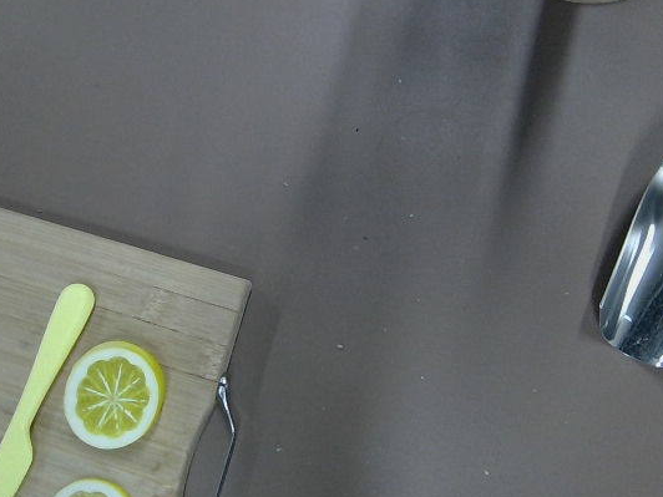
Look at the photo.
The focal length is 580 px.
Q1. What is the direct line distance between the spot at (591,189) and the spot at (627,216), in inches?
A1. 1.1

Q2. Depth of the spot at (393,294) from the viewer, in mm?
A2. 372

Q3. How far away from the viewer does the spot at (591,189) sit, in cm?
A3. 36.9

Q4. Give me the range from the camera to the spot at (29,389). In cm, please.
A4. 36.2

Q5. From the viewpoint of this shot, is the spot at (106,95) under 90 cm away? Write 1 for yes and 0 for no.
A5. 1

